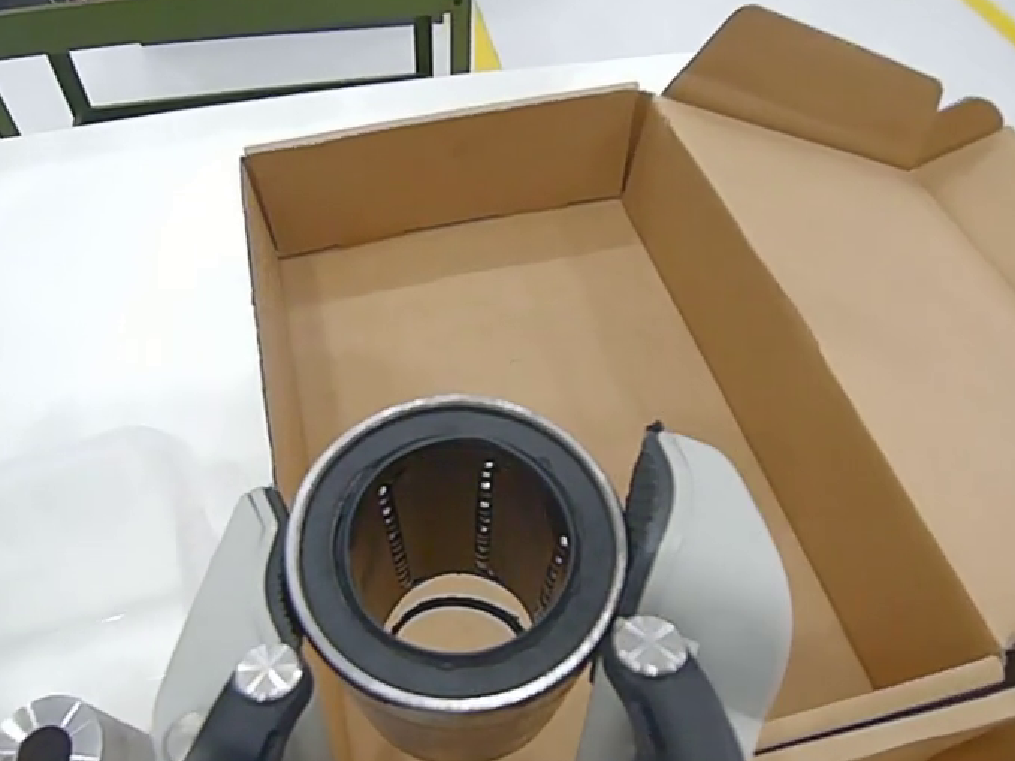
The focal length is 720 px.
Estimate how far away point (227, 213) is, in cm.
42.0
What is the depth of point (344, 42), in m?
1.588
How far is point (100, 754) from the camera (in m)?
0.219
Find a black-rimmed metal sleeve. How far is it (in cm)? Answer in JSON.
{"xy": [447, 710], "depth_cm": 9.7}
